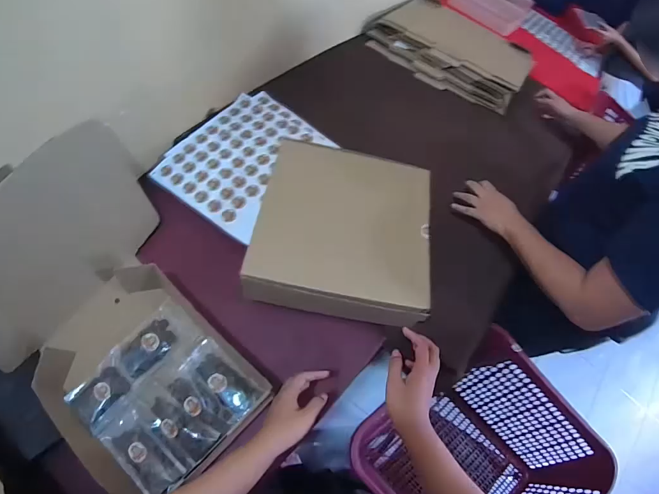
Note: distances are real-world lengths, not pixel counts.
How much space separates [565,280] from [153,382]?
2.317 ft

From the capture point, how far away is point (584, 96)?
49.00 inches

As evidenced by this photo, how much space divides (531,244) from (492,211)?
129mm

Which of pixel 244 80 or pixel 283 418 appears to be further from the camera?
pixel 244 80

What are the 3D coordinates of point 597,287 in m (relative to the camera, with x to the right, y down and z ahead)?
(0.404, 0.068, 0.491)

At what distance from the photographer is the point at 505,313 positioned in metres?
0.746

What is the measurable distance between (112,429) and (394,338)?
21.57 inches

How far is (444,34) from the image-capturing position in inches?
41.63

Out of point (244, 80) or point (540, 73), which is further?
point (540, 73)

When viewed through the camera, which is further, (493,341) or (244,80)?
(244,80)

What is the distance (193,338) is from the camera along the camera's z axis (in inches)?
26.51

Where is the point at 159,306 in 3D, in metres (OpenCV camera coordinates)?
(-0.330, 0.119, 0.703)

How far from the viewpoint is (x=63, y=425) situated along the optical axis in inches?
21.24

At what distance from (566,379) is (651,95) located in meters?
1.433

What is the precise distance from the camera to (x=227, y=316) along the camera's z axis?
0.713 metres

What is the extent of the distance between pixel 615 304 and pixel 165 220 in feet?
2.795

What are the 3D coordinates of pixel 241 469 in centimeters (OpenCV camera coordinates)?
(-10.9, 26.9, 40.8)

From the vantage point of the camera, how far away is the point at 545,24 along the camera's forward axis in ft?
5.001

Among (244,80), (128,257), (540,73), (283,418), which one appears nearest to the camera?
(283,418)

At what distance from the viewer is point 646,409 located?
1412mm

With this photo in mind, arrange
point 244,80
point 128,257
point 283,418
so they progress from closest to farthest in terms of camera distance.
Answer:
point 283,418
point 128,257
point 244,80

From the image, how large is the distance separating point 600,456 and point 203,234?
103.2 centimetres

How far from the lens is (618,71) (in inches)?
52.34
